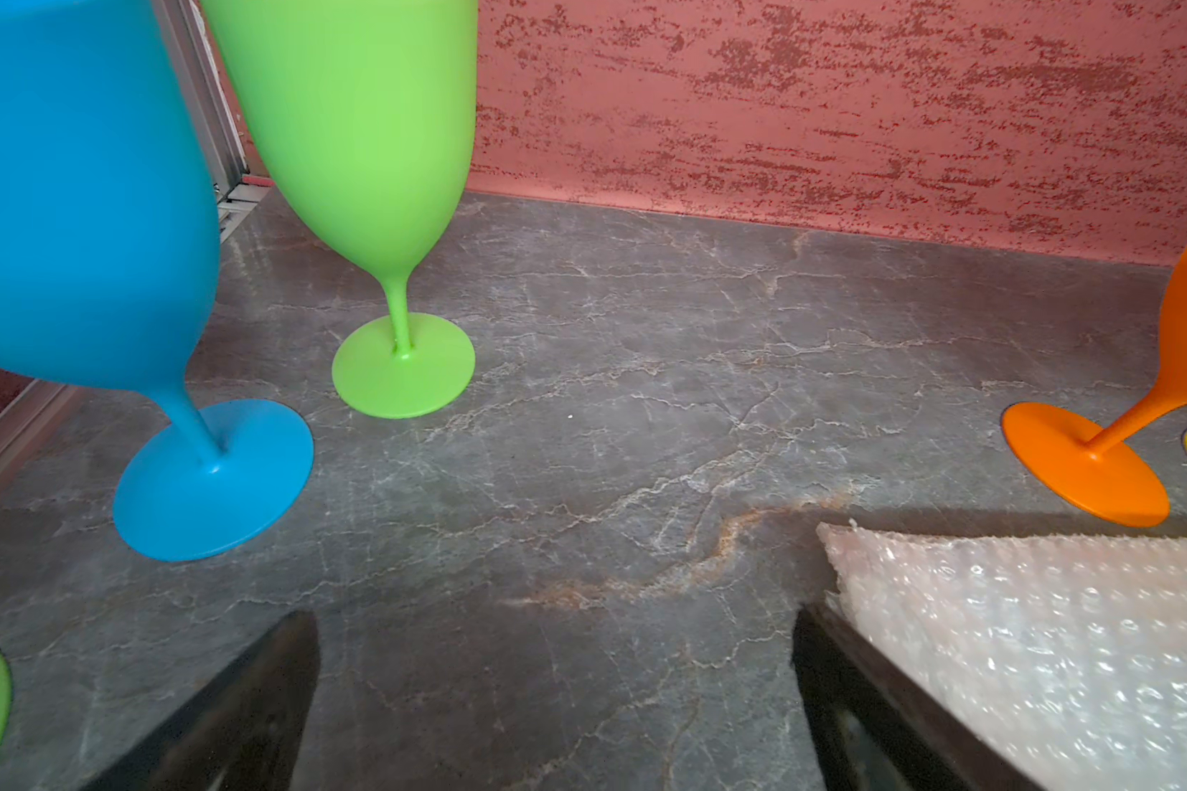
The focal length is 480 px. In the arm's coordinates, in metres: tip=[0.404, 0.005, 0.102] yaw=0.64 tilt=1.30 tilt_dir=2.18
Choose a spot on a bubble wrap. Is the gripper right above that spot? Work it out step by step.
Bubble wrap: pixel (1080, 642)
Spot straight below the gripper: (527, 746)
Error right in the image ≈ 0.185 m
Error up in the image ≈ 0.023 m
Image right, in the arm's axes = (cos(yaw), sin(yaw)) = (cos(0.64), sin(0.64)) = (0.802, 0.597)
Image up, in the arm's axes = (-sin(yaw), cos(yaw)) = (-0.597, 0.802)
Move = error right × image right + error up × image up = 0.185 × (0.802, 0.597) + 0.023 × (-0.597, 0.802) = (0.135, 0.129) m
New position = tip + move = (0.404, 0.005) + (0.135, 0.129) = (0.539, 0.134) m
Distance to move = √(0.135² + 0.129²) = 0.187 m
Lined up (within 0.02 m)? 0.187 ≥ 0.02, so no
